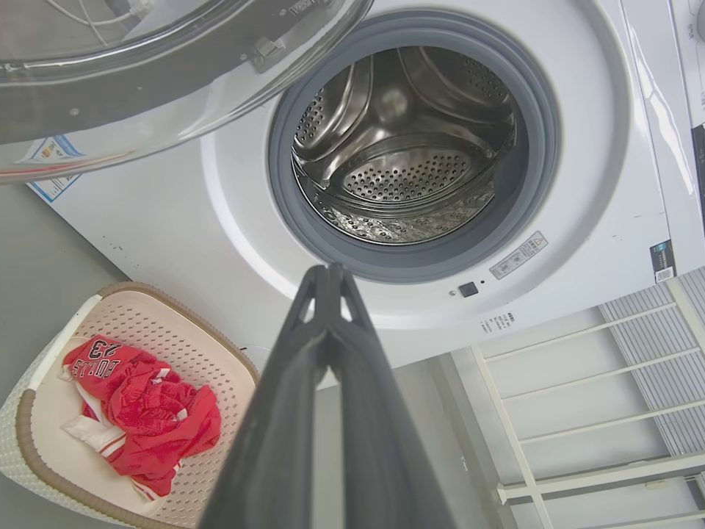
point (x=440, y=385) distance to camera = 6.2 feet
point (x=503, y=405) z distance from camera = 6.6 feet
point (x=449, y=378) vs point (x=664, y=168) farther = Point (x=449, y=378)
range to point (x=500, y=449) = 6.6 feet
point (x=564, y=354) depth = 6.2 feet
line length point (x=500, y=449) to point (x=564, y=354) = 2.1 feet
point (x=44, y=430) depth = 1.3 feet
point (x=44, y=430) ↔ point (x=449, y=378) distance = 6.2 feet
